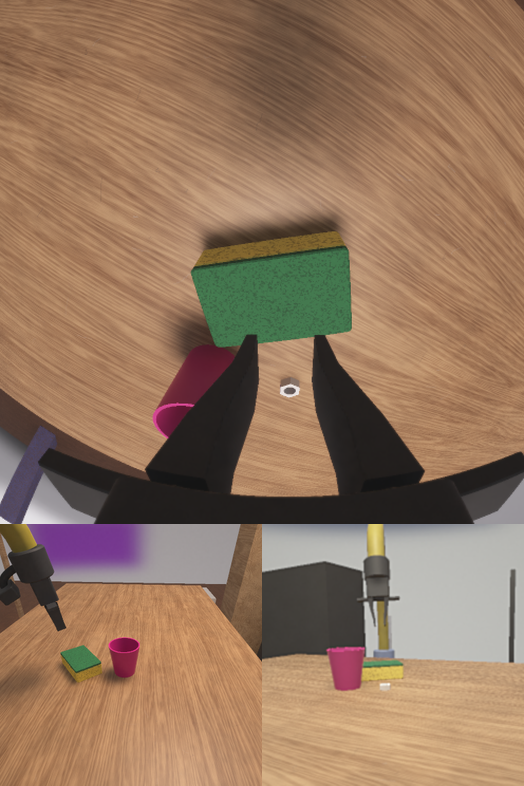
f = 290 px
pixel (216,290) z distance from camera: 196 millimeters
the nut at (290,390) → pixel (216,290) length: 154 millimeters
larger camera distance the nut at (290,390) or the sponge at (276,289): the nut
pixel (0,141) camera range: 188 millimeters
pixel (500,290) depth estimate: 223 millimeters
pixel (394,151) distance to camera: 182 millimeters
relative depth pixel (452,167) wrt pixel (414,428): -139 millimeters
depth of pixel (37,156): 195 millimeters
